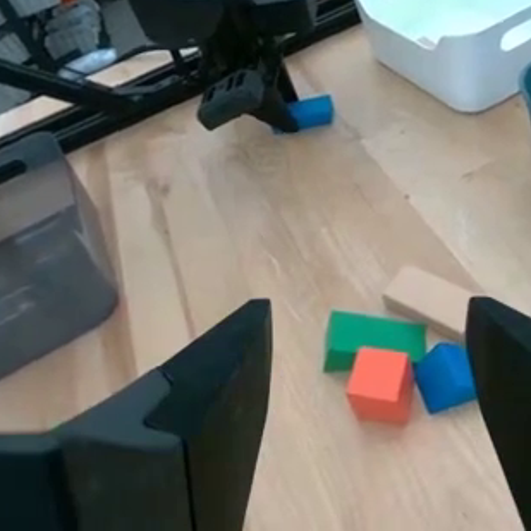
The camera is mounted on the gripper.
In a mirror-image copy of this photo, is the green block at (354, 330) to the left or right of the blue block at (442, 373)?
right
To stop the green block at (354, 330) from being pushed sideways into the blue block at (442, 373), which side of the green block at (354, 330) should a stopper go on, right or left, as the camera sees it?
right
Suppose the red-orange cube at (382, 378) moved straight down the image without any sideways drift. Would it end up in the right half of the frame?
yes
